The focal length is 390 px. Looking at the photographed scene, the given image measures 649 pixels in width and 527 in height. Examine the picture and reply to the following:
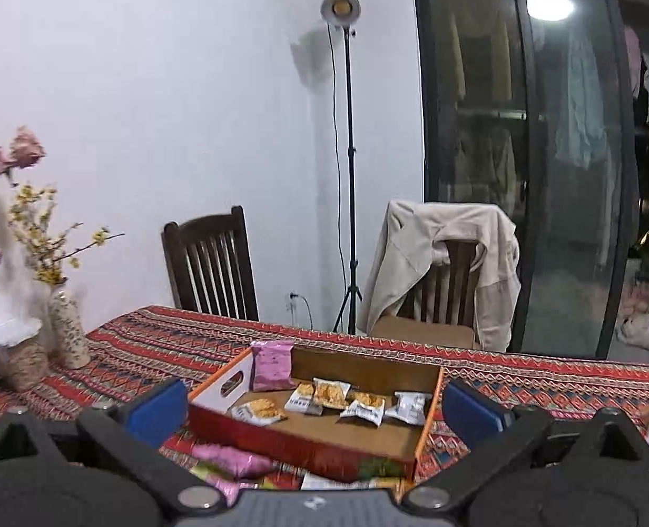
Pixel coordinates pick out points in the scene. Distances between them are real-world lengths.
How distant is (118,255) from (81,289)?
15.3cm

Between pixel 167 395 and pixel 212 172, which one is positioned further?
pixel 212 172

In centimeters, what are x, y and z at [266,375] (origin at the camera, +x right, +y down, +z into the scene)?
(-9.9, 19.0, 64.1)

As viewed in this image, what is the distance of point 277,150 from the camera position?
1.746m

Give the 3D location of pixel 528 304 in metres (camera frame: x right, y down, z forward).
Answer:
(1.154, 0.213, 1.999)

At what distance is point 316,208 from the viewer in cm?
217.5

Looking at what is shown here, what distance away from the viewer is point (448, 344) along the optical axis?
127.2 centimetres

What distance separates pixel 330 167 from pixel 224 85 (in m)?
0.898

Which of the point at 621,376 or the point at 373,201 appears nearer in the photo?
the point at 621,376

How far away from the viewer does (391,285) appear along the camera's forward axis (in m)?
1.436

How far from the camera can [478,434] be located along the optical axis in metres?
0.097

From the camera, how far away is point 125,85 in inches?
36.29

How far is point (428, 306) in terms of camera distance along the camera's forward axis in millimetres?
1456

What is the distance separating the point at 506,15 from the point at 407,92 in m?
0.781

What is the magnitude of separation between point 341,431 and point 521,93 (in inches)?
79.57

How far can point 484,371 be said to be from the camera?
678 millimetres

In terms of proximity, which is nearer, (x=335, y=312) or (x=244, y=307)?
(x=244, y=307)

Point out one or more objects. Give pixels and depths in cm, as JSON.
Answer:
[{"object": "pink snack bag", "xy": [272, 364], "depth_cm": 64.7}, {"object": "red cardboard tray", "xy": [310, 447], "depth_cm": 43.0}]
